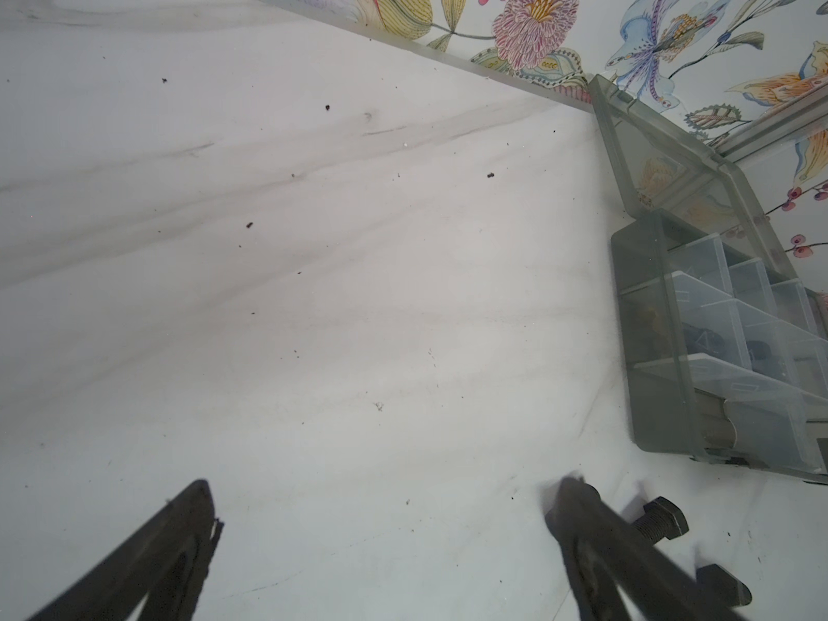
Input: What lateral correction lines the TCP up with the black hex-head screw near (x=662, y=522)?
(a) right 0.195 m (b) left 0.195 m
Output: a
Input: What lateral correction lines the TCP up with the grey organizer box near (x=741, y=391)?
(a) right 0.318 m (b) left 0.318 m
Output: a
Input: on the wrist cam picture how far up or down is the black hex-head screw near (x=662, y=522) from where the fingers aim
(a) up 0.153 m (b) down 0.153 m
Output: b
Input: Along the gripper's pointing direction, how far is the fingertip plane from the black hex-head screw near (x=662, y=522)?
(a) 0.022 m (b) 0.044 m (c) 0.091 m
Output: c
Input: How far ahead of the fingertips is the grey organizer box, measured along the gripper's pointing direction?
(a) 0.359 m (b) 0.092 m (c) 0.181 m
Output: c
